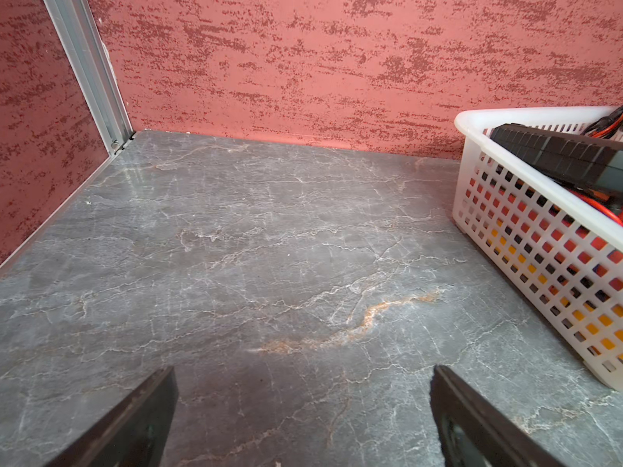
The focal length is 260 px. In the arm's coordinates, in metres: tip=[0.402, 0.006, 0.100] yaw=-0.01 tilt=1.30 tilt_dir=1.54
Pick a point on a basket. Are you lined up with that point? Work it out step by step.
Basket: at (595, 279)
Spot straight below the gripper: (287, 442)
Offset right in the image ≈ 0.199 m
Offset up in the image ≈ 0.072 m
Image right, in the arm's axes = (cos(yaw), sin(yaw)) = (cos(-0.01), sin(-0.01)) = (1.000, -0.010)
Image up, in the arm's axes = (-sin(yaw), cos(yaw)) = (0.010, 1.000)
Move = offset right · image right + offset up · image up = 0.199 · (1.000, -0.010) + 0.072 · (0.010, 1.000) = (0.200, 0.070) m
New position = tip + move = (0.402, 0.006) + (0.200, 0.070) = (0.602, 0.076) m
Length of the move = √(0.200² + 0.070²) = 0.212 m
Lined up (within 0.02 m)? 0.212 ≥ 0.02, so no
